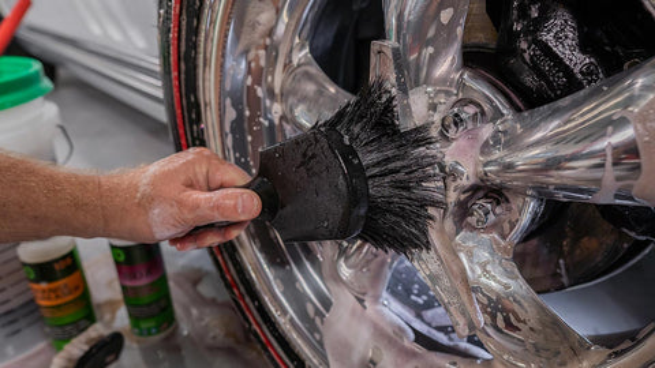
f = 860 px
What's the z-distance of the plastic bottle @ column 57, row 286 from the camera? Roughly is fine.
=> Depth: 979 millimetres.
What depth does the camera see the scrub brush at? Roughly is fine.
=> Estimated at 675 millimetres.
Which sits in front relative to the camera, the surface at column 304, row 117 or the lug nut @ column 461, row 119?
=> The lug nut @ column 461, row 119, by the look of it.
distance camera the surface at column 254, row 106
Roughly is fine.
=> Somewhere near 868 millimetres.
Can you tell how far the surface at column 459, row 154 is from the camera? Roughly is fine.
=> Roughly 673 millimetres.
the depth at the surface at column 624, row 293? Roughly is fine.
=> The depth is 839 millimetres.
